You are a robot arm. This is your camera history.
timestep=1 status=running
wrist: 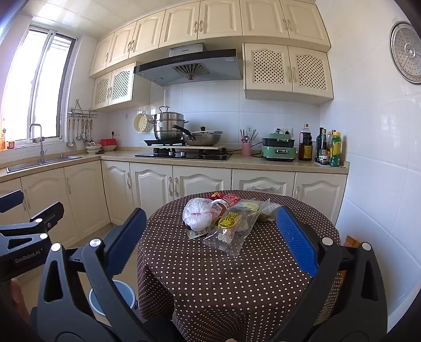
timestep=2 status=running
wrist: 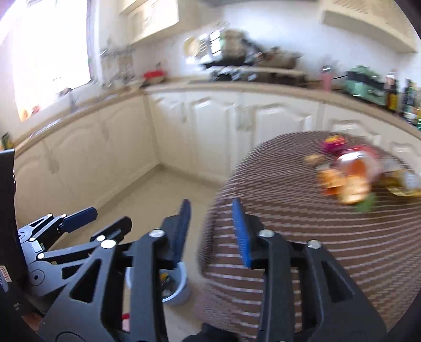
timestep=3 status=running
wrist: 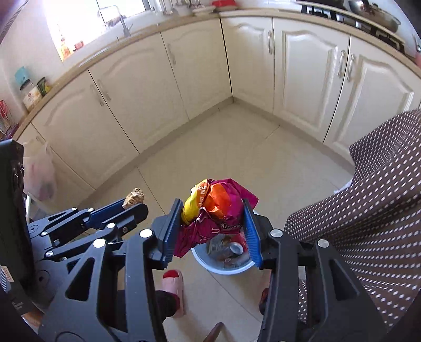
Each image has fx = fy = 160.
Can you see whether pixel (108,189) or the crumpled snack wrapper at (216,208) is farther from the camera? pixel (108,189)
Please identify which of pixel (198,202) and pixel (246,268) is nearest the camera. pixel (198,202)
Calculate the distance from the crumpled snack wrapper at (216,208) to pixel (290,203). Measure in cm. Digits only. 77.6
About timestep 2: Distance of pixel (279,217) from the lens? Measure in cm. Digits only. 17.6
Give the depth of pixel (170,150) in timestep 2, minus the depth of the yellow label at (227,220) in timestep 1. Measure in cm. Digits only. 96.1
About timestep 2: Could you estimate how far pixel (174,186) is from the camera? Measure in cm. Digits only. 133.8
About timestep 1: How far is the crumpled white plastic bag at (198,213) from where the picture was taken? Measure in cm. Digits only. 39.3
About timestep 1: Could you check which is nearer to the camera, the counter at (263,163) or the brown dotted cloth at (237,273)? brown dotted cloth
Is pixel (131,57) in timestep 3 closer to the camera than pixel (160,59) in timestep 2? yes
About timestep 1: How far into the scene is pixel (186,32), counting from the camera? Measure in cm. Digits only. 106.6
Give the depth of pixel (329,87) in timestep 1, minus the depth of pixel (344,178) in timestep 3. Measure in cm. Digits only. 22.7
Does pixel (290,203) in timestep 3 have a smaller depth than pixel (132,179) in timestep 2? yes
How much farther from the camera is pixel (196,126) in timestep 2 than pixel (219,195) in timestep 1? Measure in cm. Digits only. 46.1
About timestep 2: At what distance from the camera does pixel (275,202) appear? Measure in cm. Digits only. 19.6
